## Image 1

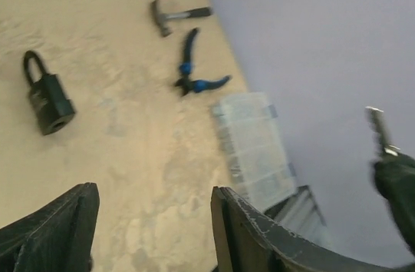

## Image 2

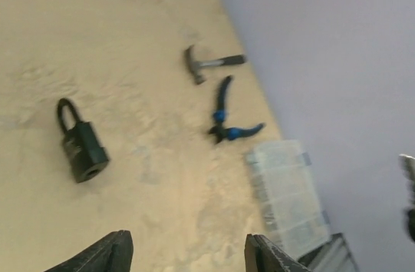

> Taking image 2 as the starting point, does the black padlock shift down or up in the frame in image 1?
Up
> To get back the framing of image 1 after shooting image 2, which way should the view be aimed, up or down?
Down
